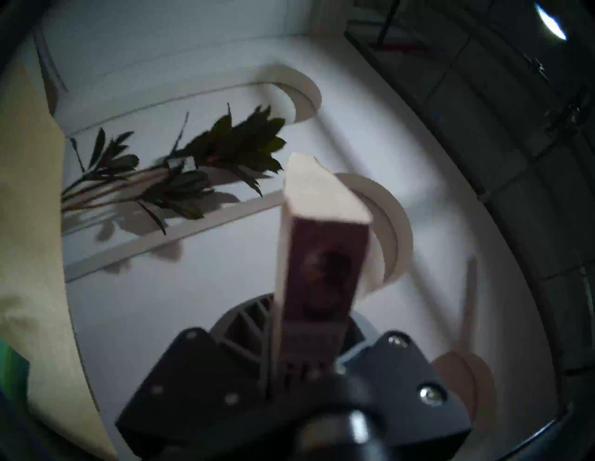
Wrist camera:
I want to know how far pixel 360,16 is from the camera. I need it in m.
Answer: around 2.88 meters
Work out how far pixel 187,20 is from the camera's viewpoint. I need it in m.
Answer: around 1.59 meters
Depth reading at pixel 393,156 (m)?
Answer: around 1.66 meters
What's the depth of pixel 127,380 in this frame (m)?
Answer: around 1.02 meters
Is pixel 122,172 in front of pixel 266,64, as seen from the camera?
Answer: yes
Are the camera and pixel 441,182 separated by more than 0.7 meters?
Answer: yes
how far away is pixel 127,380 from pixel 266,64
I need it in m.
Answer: around 2.56 meters
